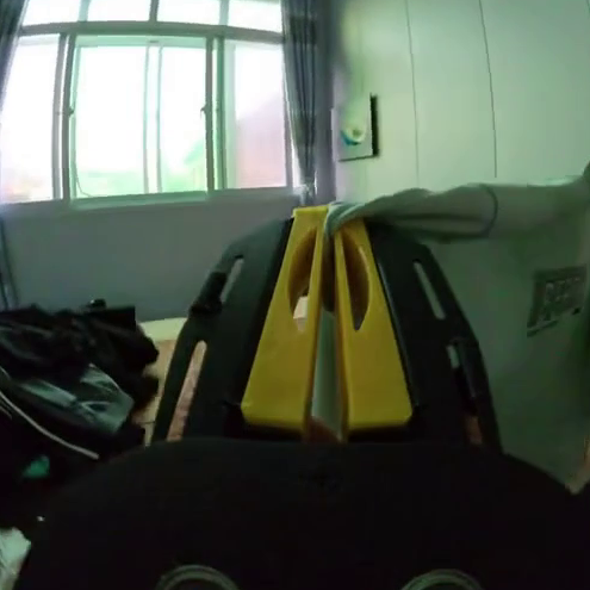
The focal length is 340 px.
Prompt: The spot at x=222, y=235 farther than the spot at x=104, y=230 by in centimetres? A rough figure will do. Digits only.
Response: 39

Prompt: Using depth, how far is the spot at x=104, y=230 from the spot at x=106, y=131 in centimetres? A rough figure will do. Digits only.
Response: 81

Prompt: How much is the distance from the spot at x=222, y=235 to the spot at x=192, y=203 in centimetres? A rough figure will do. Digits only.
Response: 37

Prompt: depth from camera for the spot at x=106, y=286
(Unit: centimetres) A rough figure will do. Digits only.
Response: 249

